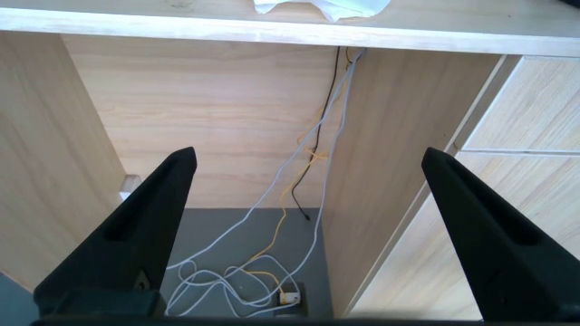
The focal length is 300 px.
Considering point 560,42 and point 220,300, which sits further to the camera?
point 220,300

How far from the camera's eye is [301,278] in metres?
1.13

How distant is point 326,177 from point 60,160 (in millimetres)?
812

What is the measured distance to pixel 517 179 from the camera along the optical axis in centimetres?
42.2

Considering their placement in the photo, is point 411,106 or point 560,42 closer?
point 560,42

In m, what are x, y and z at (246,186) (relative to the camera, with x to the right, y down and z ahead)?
(-0.171, 0.071, 1.200)

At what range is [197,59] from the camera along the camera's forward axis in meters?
0.82

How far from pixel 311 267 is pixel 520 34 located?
1.02m

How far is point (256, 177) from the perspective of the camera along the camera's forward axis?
1.16m

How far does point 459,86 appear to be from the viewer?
393 millimetres

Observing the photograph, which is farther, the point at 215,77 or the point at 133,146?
the point at 133,146

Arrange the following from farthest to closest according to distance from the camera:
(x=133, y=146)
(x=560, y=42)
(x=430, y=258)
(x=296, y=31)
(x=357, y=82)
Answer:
(x=133, y=146) → (x=357, y=82) → (x=430, y=258) → (x=560, y=42) → (x=296, y=31)

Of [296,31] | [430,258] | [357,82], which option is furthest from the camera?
[357,82]

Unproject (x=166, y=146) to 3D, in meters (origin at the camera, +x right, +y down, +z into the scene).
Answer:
(-0.422, -0.077, 1.039)

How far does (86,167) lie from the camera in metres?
0.86

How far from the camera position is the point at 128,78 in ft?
2.79

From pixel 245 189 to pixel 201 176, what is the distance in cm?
17.5

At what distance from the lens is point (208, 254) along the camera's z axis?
1.16 m

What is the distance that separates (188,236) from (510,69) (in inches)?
45.42

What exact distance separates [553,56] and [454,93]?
12.6 cm

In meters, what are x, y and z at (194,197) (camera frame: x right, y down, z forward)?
(-0.392, 0.118, 1.248)

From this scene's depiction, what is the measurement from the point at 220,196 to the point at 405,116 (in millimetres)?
874

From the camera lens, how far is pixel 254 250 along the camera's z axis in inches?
46.52
